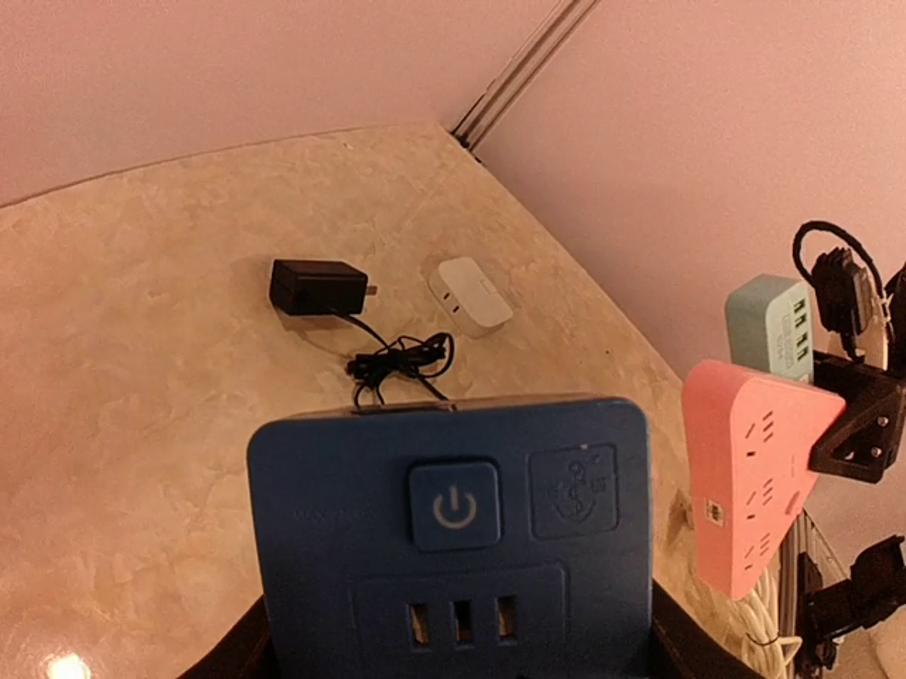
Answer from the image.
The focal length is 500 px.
vertical gripper-frame offset to the blue cube plug? Roughly is fine. Reply in plain English.

In the wrist view, the vertical jog that puts the tool tip in line with the blue cube plug is 0.04 metres up.

Find the distance between the blue cube plug and the camera. Roughly is fine. Reply in plain English.

Relative to the camera, the blue cube plug sits at a depth of 0.06 metres.

